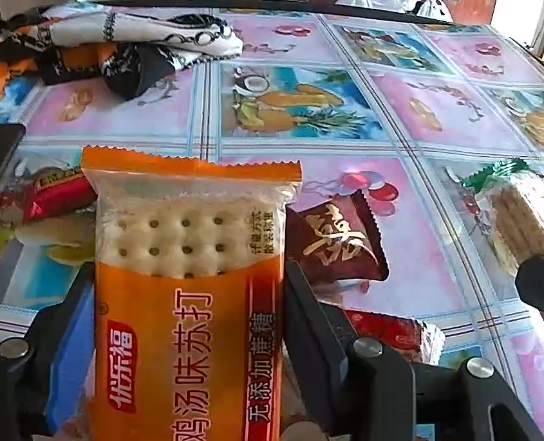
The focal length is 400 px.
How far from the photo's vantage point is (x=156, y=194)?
111mm

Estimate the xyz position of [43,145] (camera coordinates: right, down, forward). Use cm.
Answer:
(-15.9, -5.0, 24.0)

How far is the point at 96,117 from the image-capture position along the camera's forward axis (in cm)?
27.1

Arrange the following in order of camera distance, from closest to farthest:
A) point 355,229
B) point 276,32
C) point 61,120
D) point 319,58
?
1. point 355,229
2. point 61,120
3. point 319,58
4. point 276,32

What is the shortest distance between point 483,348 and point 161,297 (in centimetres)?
16.1

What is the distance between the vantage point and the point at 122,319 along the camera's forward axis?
0.331 ft

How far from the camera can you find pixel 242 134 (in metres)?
0.274

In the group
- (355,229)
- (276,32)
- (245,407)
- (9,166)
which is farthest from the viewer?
(276,32)

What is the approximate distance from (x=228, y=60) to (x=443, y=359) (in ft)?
1.035

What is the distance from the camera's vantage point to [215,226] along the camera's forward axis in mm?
112

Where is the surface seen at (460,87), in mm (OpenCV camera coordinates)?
(215, -136, 385)

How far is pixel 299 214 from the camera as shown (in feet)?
0.608

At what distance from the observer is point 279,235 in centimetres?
11.6

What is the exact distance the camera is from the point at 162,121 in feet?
0.902

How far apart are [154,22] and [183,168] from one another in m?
0.269

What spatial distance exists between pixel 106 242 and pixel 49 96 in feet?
0.840

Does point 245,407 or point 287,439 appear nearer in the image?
point 245,407

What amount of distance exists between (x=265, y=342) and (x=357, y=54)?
14.93 inches

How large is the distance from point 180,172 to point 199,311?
42mm

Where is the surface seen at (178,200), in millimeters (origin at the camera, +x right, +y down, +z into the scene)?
(-27, -6, 112)

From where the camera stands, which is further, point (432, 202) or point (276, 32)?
point (276, 32)

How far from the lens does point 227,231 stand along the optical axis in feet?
0.370

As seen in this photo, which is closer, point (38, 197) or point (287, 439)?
point (287, 439)
